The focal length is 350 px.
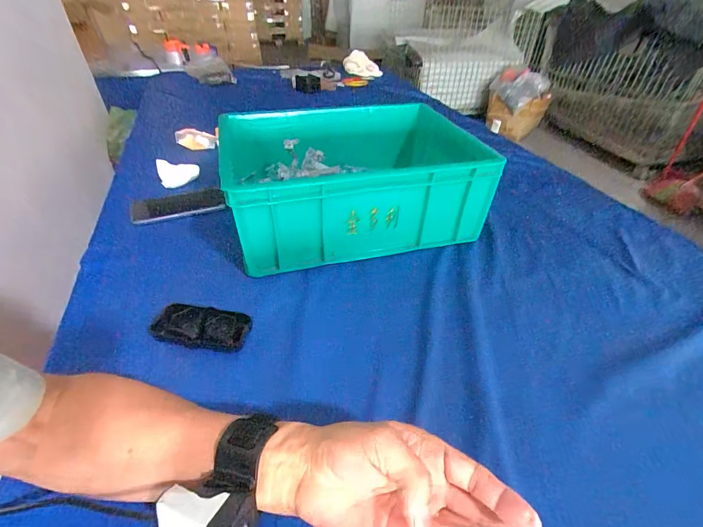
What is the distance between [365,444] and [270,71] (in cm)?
157.1

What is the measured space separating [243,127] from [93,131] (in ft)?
3.094

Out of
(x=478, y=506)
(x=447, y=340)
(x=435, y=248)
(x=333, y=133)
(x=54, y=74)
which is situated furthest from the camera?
(x=54, y=74)

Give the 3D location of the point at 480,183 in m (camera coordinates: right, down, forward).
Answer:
(0.196, -0.121, 0.531)

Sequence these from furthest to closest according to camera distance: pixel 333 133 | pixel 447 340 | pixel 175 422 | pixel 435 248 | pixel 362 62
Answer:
pixel 362 62
pixel 333 133
pixel 435 248
pixel 447 340
pixel 175 422

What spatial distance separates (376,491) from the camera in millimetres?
237

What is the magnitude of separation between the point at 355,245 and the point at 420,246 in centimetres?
11.7

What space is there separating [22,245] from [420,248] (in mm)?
1482

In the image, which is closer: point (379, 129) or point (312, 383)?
point (312, 383)

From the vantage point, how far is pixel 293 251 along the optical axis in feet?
1.703

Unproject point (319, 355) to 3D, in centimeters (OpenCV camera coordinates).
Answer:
(-5.4, 15.5, 58.5)

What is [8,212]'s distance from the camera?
125.7cm

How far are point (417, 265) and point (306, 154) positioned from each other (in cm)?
27.7

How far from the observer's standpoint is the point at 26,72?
3.935 feet

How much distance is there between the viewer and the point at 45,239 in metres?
1.317

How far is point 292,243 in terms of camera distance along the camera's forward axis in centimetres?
51.0

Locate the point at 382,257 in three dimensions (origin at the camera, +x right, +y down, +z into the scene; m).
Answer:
(0.052, -0.009, 0.562)

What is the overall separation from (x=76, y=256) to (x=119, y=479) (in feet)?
4.762

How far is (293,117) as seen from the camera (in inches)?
26.10

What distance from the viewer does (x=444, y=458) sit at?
242mm

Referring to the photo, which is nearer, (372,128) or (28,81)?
(372,128)

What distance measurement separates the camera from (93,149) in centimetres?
127.8
